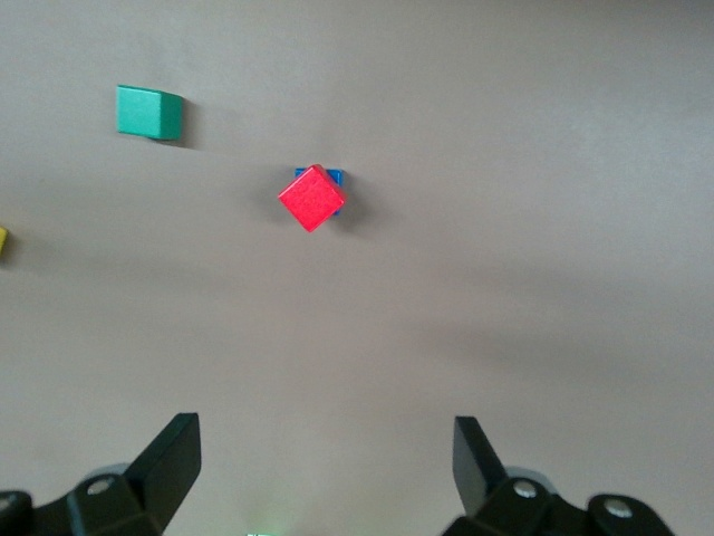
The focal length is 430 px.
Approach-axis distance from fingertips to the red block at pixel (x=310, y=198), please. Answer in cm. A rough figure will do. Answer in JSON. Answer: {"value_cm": 28}
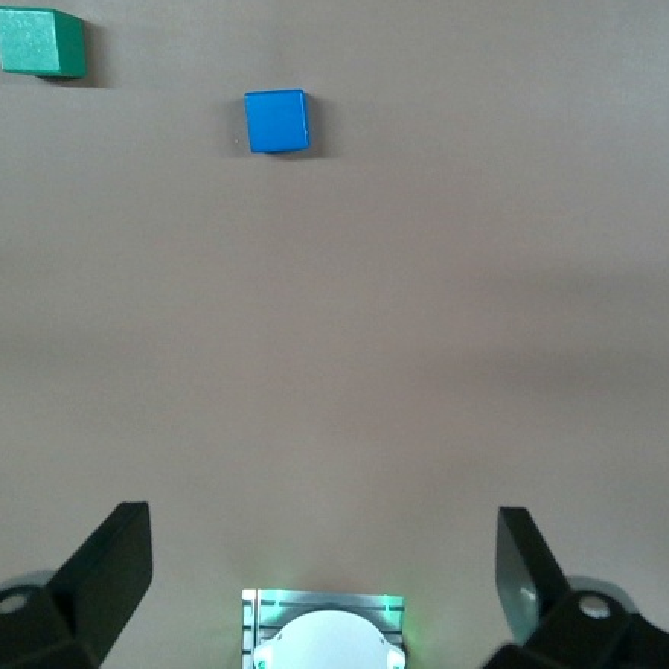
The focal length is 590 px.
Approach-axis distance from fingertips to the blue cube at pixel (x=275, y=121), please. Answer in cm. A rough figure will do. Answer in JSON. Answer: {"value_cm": 36}
